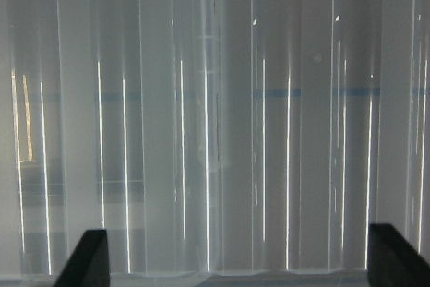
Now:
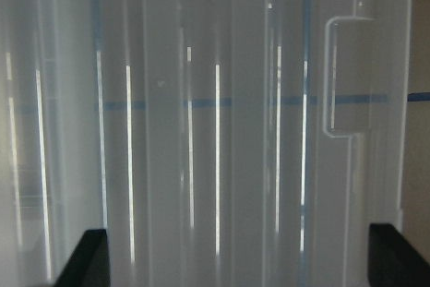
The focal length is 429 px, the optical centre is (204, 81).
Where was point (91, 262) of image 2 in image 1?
on the gripper
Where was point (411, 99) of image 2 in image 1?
out of view
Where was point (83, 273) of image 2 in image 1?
on the gripper
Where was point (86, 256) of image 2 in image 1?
on the gripper
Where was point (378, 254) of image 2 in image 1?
on the gripper
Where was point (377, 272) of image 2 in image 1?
on the gripper
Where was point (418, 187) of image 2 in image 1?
out of view
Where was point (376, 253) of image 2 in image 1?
on the gripper
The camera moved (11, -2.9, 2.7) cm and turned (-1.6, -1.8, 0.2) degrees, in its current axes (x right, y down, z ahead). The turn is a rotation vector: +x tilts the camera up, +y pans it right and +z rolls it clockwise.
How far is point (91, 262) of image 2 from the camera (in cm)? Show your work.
Match in image 1: it moves with the camera, so can't triangulate
Depth: about 12.5 cm
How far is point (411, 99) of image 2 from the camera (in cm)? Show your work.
Match in image 1: out of view, so can't triangulate
Depth: about 50.6 cm
